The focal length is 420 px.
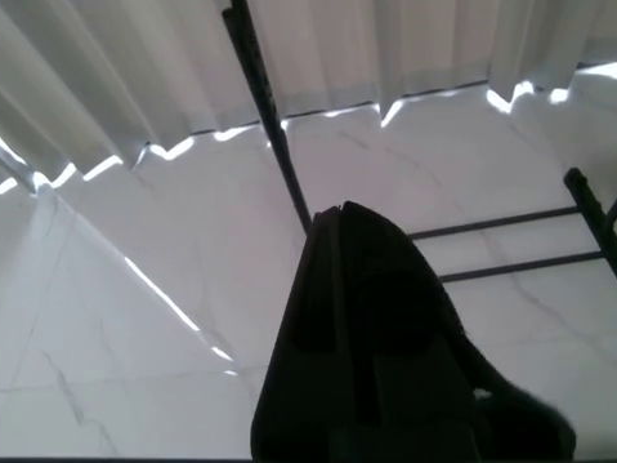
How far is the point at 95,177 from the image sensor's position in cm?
156.3

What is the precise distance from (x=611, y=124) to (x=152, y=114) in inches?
58.43

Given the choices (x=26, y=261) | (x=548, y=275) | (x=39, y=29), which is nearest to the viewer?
(x=548, y=275)

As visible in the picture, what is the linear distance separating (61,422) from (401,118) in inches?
53.08

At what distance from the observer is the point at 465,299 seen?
3.392ft

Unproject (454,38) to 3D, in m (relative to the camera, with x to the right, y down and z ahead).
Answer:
(0.455, -0.604, 1.299)

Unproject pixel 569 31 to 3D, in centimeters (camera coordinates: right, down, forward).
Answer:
(77.0, -58.9, 122.0)

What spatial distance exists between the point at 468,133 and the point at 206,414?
1.13m

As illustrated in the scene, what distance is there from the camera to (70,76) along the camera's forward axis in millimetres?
1305

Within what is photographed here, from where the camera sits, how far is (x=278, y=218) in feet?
4.25

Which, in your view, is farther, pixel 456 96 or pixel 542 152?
pixel 456 96

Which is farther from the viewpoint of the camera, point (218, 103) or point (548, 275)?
point (218, 103)

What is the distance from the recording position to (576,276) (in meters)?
1.02

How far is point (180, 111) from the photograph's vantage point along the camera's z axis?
4.973 feet

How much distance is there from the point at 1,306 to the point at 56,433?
1.664 feet

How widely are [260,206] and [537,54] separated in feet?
3.27

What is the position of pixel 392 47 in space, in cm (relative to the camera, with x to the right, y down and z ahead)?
(26.0, -57.2, 129.3)

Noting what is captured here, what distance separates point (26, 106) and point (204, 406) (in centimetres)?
112.2

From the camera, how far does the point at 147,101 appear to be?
142.0 centimetres

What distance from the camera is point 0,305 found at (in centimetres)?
129.9

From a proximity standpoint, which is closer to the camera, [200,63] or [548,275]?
[548,275]

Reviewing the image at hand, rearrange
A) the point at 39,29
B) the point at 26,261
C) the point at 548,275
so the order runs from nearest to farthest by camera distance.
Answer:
the point at 548,275, the point at 39,29, the point at 26,261

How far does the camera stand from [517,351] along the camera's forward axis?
3.099 feet
